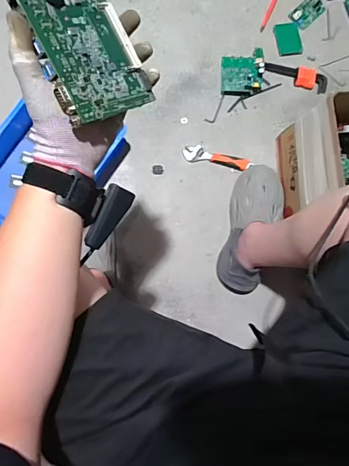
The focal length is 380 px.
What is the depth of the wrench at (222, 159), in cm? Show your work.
Edge pixels: (182, 152), (253, 164)
Actual span parallel to the image plane ~ 19.0 cm
Span in pixels = sqrt((253 - 182)**2 + (164 - 152)**2) = 72 px
Depth = focal length * actual span / span in pixels = 380 * 19.0 / 72 = 100.3 cm
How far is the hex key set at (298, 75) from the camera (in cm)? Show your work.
Edge pixels: (264, 65), (327, 84)
Actual span parallel to the image plane ~ 18.0 cm
Span in pixels = sqrt((327 - 264)**2 + (84 - 65)**2) = 66 px
Depth = focal length * actual span / span in pixels = 380 * 18.0 / 66 = 103.6 cm
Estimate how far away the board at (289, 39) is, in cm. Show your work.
Edge pixels: (284, 23), (292, 55)
Actual span parallel to the image plane ~ 9.4 cm
Span in pixels = sqrt((292 - 284)**2 + (55 - 23)**2) = 33 px
Depth = focal length * actual span / span in pixels = 380 * 9.4 / 33 = 108.2 cm
